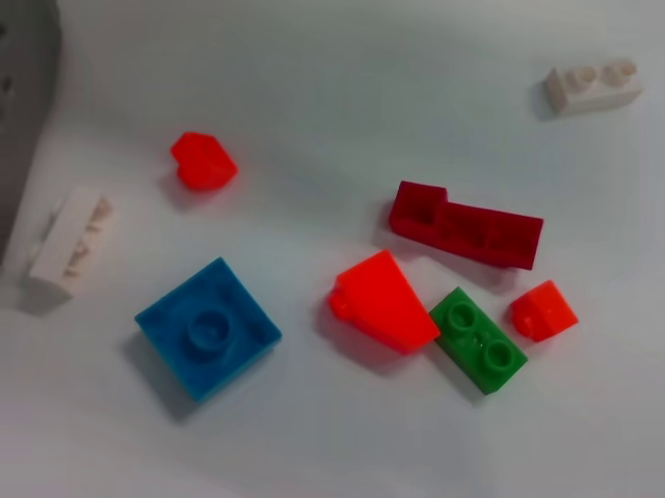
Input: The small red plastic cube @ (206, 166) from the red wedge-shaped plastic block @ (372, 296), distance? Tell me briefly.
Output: approx 68 millimetres
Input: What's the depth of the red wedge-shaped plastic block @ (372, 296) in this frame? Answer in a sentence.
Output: The red wedge-shaped plastic block @ (372, 296) sits about 196 millimetres away.
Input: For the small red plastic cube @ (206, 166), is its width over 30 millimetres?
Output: No.
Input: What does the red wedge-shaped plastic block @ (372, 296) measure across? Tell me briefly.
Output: Best guess: 20 millimetres.
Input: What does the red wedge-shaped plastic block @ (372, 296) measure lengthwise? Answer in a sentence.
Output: I'd guess 31 millimetres.
